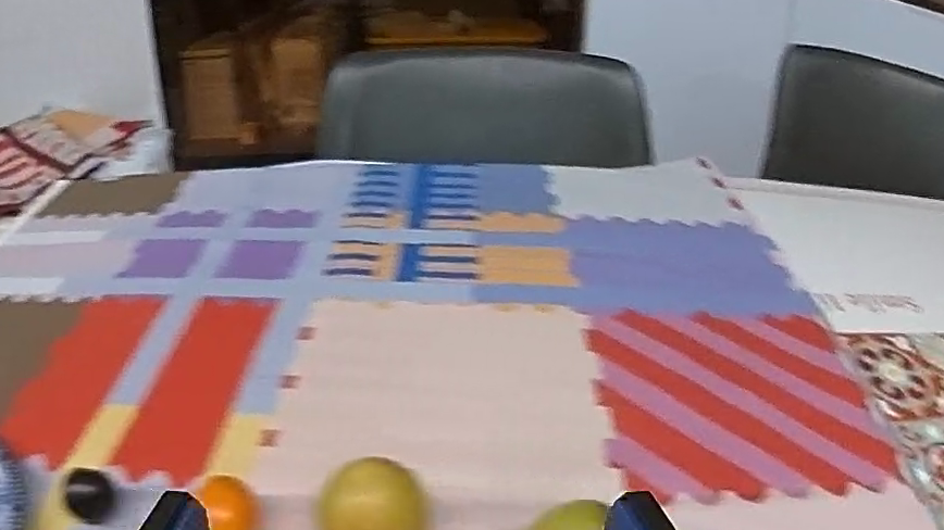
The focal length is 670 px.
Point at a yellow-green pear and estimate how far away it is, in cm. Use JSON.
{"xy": [373, 510], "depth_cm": 27.3}
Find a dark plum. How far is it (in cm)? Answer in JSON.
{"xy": [90, 493], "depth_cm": 30.1}
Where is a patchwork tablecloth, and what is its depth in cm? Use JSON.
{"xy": [426, 374], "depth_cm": 40.8}
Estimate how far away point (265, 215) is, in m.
0.601
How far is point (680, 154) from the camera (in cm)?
115.7
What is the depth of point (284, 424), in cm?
37.4
